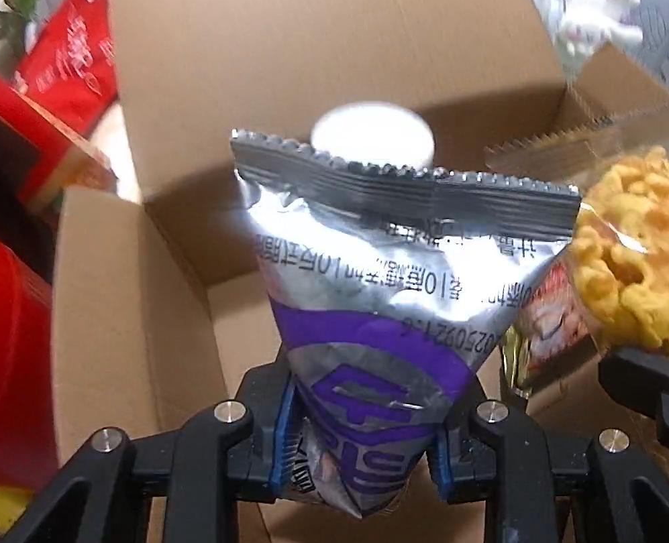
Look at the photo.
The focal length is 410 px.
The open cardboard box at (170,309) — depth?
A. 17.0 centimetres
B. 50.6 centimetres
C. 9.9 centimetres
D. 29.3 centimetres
A. 17.0 centimetres
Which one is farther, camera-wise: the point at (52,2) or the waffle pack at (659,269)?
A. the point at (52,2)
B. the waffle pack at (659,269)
A. the point at (52,2)
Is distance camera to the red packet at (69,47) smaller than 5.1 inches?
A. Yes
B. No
B. No
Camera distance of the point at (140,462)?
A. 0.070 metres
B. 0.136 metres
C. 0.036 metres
A. 0.070 metres
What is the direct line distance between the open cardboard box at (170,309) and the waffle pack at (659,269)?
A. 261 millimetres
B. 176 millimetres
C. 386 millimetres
B. 176 millimetres
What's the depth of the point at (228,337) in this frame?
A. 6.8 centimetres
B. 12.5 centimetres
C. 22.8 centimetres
C. 22.8 centimetres
